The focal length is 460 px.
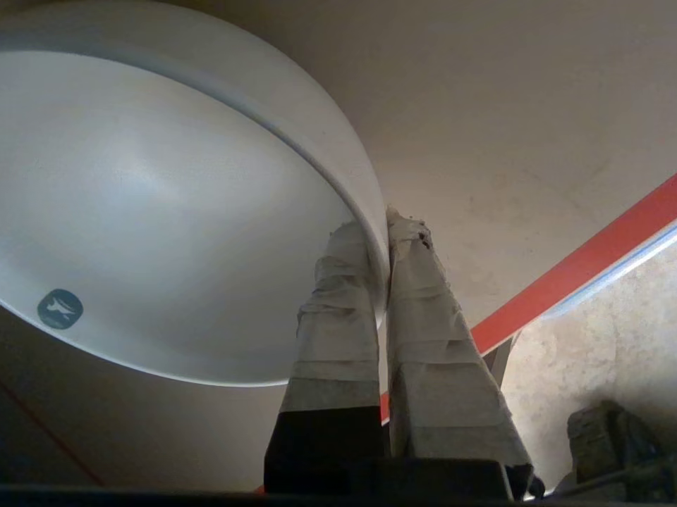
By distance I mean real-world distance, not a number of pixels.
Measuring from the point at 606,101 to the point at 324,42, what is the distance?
0.275 ft

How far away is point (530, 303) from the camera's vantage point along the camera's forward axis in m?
0.14

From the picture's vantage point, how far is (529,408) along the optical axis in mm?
740

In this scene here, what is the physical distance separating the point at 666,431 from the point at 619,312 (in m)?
0.20

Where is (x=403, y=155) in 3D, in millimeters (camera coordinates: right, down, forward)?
(21, -32, 147)

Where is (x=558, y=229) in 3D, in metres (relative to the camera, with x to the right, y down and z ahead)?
(0.064, -0.007, 0.132)

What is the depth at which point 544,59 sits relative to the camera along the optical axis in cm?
11.9

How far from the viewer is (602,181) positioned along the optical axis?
122mm

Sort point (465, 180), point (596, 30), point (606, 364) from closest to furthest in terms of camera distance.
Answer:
point (596, 30)
point (465, 180)
point (606, 364)

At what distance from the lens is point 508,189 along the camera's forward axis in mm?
135

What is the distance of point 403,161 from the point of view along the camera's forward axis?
148 millimetres

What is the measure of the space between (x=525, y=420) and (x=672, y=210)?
2.422 ft

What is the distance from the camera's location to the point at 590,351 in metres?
0.66

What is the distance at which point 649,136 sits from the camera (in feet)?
0.37

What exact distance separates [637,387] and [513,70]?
68.9cm

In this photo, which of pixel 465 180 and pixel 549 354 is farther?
pixel 549 354

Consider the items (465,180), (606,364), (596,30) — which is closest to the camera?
(596,30)

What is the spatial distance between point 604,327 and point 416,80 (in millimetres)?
630

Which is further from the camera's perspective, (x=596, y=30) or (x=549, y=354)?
(x=549, y=354)

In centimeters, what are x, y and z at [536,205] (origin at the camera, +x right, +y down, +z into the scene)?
(5.8, -1.4, 13.3)

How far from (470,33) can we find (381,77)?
29mm

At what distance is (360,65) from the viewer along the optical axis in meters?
0.14

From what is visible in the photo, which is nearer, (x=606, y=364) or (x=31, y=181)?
(x=31, y=181)
